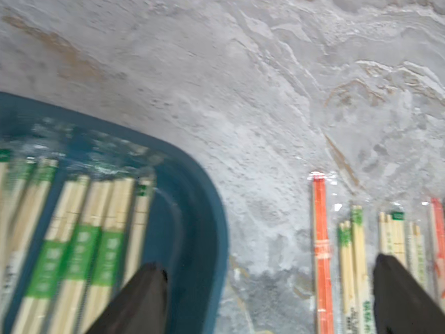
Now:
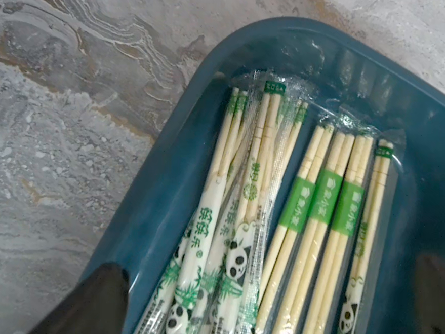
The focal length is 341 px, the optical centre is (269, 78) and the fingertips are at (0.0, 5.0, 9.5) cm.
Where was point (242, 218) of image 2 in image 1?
out of view
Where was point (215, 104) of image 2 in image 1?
out of view
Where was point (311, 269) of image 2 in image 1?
out of view
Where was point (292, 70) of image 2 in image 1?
[21, 132]
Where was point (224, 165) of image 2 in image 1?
out of view
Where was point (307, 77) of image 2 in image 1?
[42, 136]
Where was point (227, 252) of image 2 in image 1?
out of view
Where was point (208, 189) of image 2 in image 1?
out of view
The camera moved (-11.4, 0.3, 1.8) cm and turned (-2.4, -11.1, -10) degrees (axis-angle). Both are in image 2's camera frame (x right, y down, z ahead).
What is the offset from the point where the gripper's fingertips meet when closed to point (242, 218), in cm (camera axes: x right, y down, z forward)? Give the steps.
Match in image 1: out of view, so can't triangulate
Depth by eye ~ 17.9 cm
Right of the camera ~ -1.4 cm
Down from the camera ~ 6.8 cm
Offset = (right, down, depth) - fingertips = (-1.4, 6.8, 17.9) - (0.0, 5.0, 9.5) = (-1.4, 1.8, 8.4) cm
Between the fingers? no
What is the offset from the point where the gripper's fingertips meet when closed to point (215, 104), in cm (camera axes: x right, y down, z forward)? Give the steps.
Match in image 1: out of view, so can't triangulate
Depth by eye ~ 19.3 cm
Right of the camera = (x - centre x) * depth / focal length = (215 - 269) * 19.3 / 341 = -3.1 cm
Down from the camera = (y - centre y) * depth / focal length = (104 - 78) * 19.3 / 341 = 1.5 cm
Offset = (right, down, depth) - fingertips = (-3.1, 1.5, 19.3) - (0.0, 5.0, 9.5) = (-3.1, -3.5, 9.8) cm
Between the fingers? no
